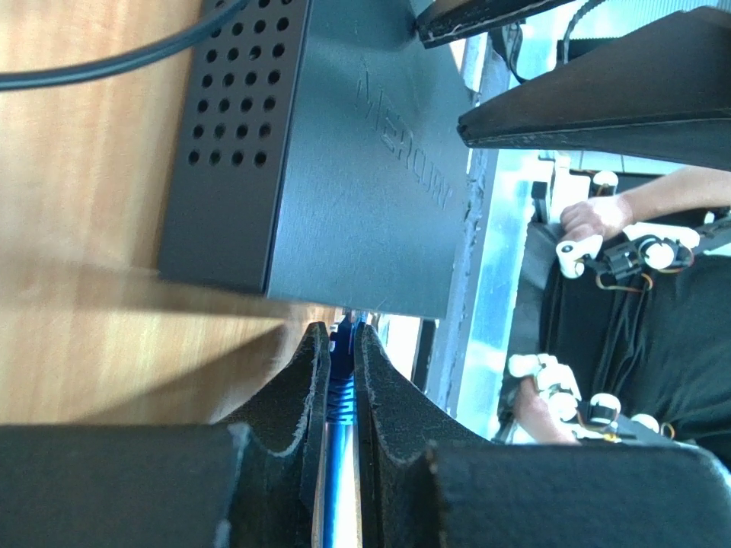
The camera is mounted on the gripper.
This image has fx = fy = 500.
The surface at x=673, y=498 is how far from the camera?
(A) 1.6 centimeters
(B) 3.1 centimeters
B

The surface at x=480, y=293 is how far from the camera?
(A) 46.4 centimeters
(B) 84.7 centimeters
A

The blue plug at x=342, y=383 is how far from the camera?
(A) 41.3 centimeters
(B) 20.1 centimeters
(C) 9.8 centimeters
C

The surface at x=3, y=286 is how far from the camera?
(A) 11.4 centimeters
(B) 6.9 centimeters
B

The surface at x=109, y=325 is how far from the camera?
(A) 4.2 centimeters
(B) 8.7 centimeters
B

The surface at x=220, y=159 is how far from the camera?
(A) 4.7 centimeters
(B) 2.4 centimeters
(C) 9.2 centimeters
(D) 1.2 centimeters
C

